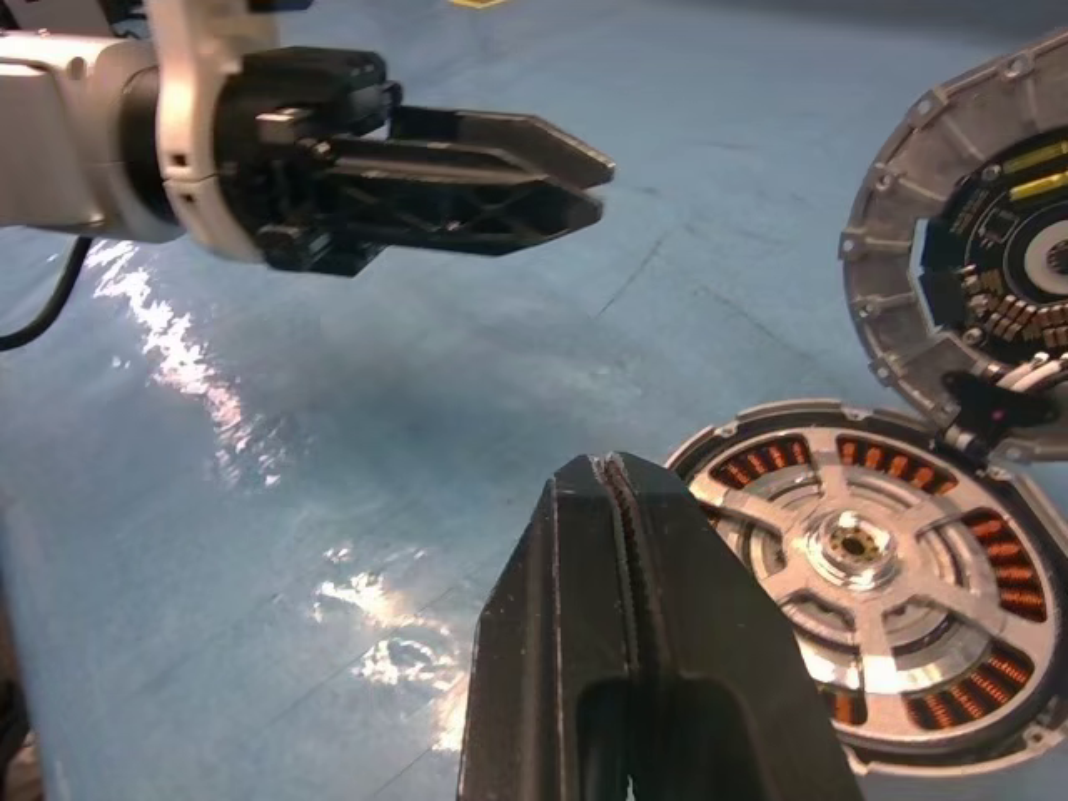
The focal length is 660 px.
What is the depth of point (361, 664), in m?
0.176
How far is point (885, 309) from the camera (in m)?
0.167
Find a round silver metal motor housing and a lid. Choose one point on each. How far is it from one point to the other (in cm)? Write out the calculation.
Round silver metal motor housing: at (910, 558), depth ≈ 14.6 cm
Lid: at (955, 241), depth ≈ 15.4 cm
Gap in the image plane ≈ 7.4 cm
Depth gap = 15.4 - 14.6 = 0.8 cm
Straight-line distance = sqrt(gap in the image plane^2 + depth gap^2) = sqrt(7.4^2 + 0.8^2) = 7.4 cm
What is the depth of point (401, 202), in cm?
17.0
